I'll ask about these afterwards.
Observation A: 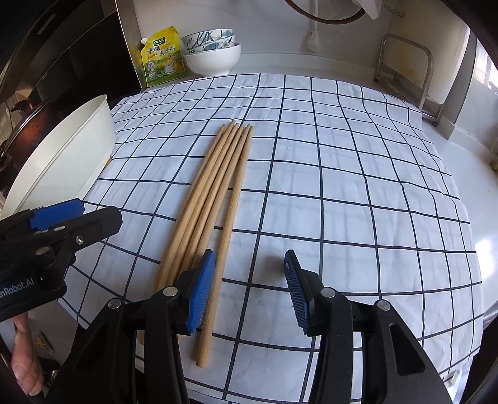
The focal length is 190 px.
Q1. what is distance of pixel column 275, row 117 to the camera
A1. About 9.1 inches.

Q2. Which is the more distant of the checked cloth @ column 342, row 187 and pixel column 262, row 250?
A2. The checked cloth @ column 342, row 187.

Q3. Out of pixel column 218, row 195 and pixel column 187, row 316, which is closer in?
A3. Pixel column 187, row 316.

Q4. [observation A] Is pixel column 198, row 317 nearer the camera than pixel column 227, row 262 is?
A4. Yes.

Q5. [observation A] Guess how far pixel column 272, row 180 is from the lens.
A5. About 6.6 inches.

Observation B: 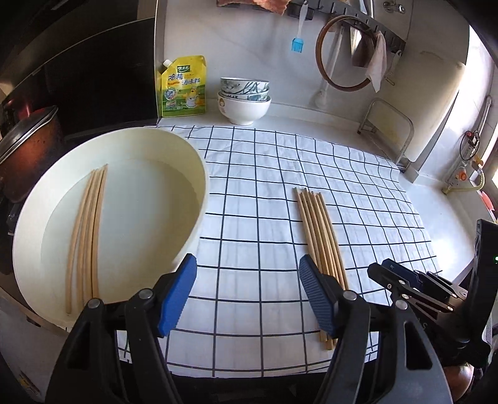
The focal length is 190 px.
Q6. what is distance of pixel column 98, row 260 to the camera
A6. About 6.5 inches.

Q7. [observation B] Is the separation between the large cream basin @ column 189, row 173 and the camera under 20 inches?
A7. Yes.

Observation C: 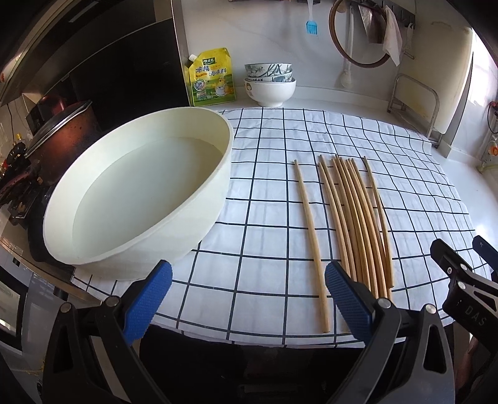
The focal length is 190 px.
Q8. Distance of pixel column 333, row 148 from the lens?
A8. About 12.4 inches.

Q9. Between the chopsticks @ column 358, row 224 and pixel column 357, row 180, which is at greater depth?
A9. Pixel column 357, row 180.

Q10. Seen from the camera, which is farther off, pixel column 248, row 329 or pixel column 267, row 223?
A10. Pixel column 267, row 223.

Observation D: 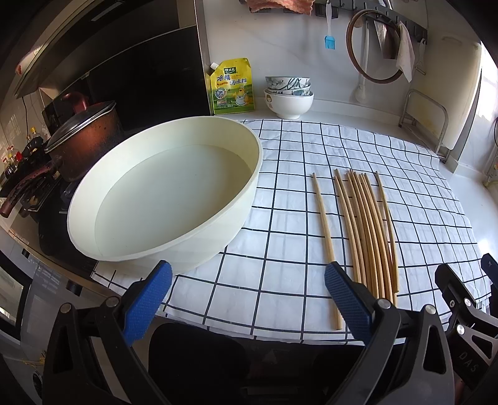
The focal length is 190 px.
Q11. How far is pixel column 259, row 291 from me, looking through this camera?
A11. About 7.3 inches.

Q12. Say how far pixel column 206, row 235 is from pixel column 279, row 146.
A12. About 11.1 inches.

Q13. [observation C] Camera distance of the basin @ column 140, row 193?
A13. About 9.1 inches.

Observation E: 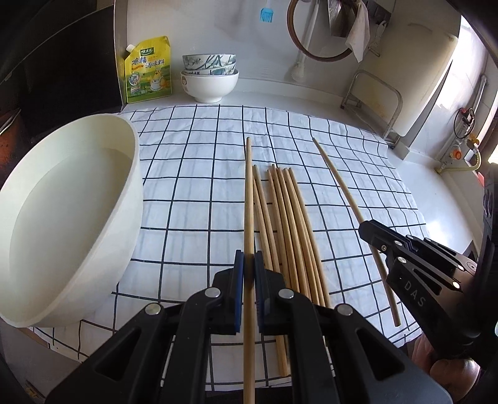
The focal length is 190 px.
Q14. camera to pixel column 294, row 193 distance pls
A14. About 9.7 inches.

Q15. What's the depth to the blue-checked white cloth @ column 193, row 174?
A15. About 9.8 inches.

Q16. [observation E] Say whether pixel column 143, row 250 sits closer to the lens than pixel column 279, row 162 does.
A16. Yes.

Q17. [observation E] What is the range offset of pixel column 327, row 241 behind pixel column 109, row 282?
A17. About 3.7 inches.

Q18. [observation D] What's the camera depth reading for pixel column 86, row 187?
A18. About 8.9 inches.

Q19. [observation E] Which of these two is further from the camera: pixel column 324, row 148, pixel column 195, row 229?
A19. Pixel column 324, row 148.

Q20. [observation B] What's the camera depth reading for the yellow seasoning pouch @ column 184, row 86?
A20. About 16.6 inches.

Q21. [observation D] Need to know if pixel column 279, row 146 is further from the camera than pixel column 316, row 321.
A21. Yes.

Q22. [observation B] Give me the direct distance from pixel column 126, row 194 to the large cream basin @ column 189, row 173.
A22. About 3.9 inches.

